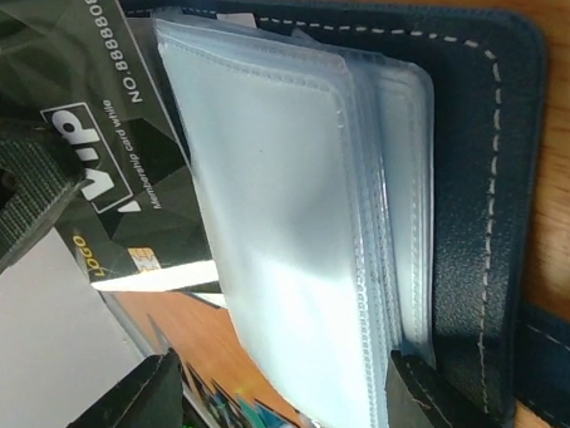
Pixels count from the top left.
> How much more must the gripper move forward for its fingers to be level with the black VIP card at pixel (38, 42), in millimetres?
35 millimetres.
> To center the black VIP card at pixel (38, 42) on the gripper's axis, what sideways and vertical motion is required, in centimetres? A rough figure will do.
Left: 5 centimetres / up: 6 centimetres.
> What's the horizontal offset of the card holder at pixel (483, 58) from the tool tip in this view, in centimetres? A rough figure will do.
Right: 2 centimetres.
